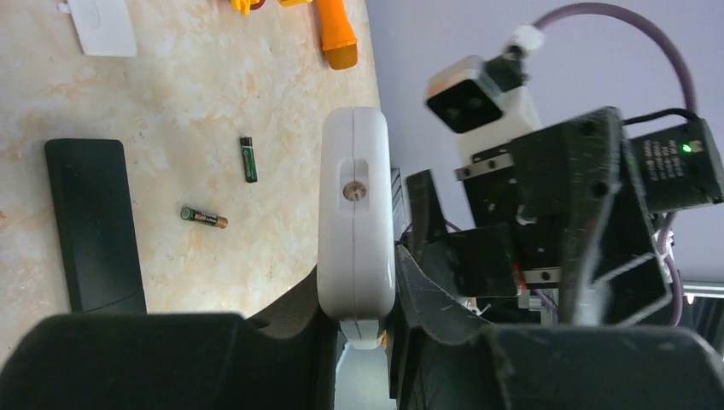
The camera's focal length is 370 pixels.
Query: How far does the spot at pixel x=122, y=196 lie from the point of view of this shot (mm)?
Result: Close to 222 millimetres.
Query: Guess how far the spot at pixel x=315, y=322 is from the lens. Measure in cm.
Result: 8.0 centimetres, roughly.
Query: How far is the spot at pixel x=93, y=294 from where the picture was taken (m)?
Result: Roughly 0.204 metres from the viewpoint.
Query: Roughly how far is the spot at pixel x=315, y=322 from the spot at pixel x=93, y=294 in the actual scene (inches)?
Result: Around 7.5 inches.
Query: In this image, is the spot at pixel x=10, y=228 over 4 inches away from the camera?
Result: Yes.
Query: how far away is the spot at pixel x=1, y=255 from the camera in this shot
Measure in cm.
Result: Roughly 17.5 centimetres.
